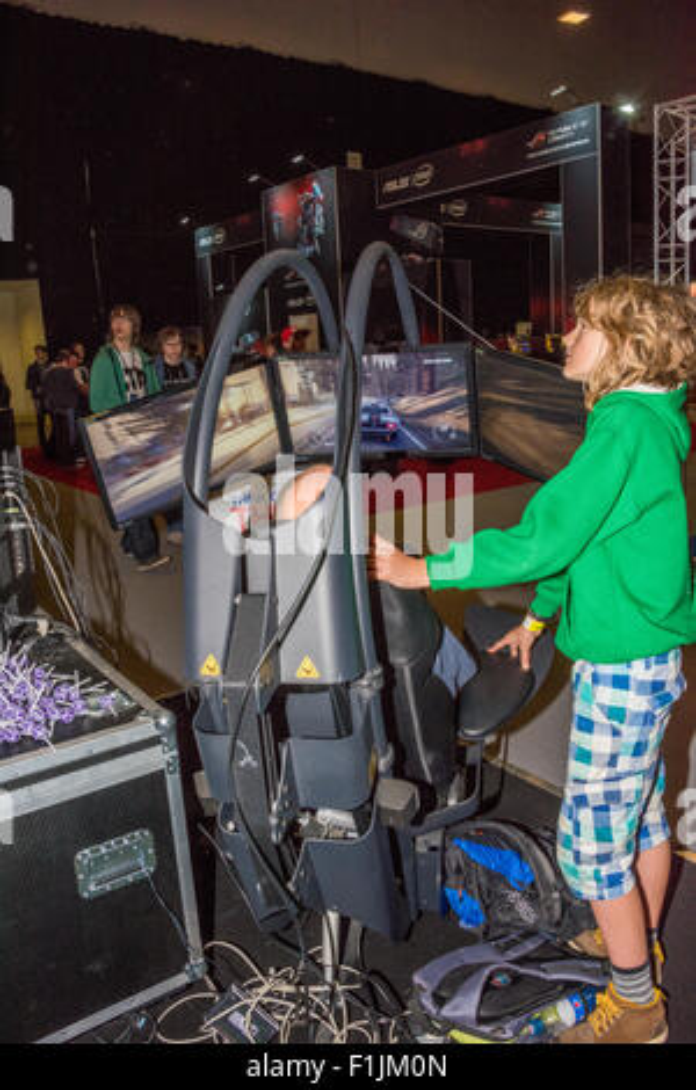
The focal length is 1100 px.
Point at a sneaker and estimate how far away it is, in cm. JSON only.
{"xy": [620, 1021], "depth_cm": 221.9}
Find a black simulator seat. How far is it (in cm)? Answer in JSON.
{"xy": [323, 669], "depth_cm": 206.9}
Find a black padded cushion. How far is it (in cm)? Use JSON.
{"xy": [414, 685], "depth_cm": 230.0}
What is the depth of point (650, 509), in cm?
210.1
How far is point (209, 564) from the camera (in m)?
2.09
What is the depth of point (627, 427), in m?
2.04
